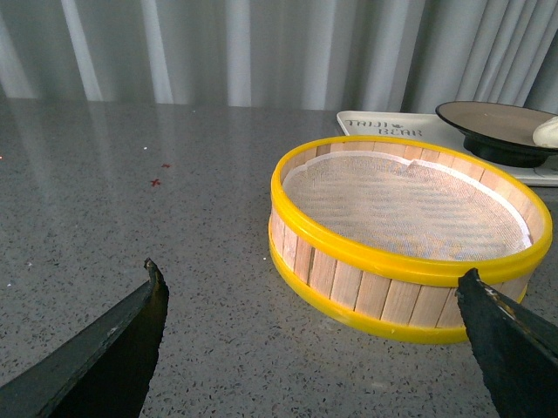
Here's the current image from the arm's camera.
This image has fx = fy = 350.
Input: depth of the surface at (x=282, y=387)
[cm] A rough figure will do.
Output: 20
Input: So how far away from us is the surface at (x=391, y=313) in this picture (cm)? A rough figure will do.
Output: 22
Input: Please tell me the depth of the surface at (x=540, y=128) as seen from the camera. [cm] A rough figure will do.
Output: 48
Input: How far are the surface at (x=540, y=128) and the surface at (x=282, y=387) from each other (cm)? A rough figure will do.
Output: 51
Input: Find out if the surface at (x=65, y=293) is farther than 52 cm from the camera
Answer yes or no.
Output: No.
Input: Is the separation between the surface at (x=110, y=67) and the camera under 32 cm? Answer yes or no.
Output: No.
